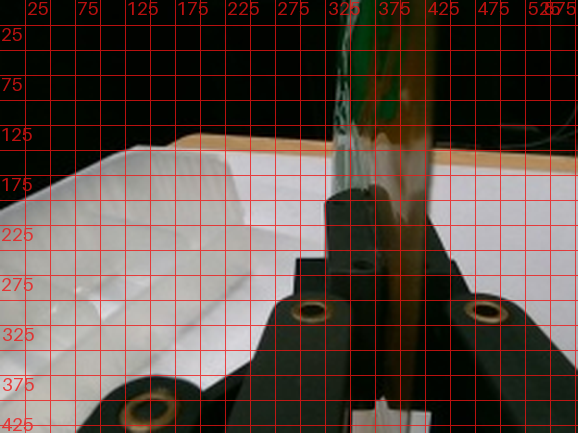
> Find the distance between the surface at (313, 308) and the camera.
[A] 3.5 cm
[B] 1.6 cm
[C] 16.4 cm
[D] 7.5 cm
D
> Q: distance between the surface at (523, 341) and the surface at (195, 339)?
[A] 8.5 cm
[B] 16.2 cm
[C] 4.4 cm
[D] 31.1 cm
D
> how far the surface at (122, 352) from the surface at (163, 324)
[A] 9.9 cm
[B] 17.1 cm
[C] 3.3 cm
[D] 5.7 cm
C
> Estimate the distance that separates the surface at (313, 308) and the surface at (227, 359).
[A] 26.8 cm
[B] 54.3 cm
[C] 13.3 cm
A
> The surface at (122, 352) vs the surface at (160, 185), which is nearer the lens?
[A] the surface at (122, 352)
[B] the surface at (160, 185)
A
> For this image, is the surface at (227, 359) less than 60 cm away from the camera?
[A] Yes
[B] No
A
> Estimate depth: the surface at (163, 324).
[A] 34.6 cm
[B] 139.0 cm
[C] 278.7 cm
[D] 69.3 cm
A
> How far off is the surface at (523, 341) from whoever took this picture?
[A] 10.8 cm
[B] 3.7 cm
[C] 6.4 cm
C
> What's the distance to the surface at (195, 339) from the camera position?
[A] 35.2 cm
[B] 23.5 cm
A
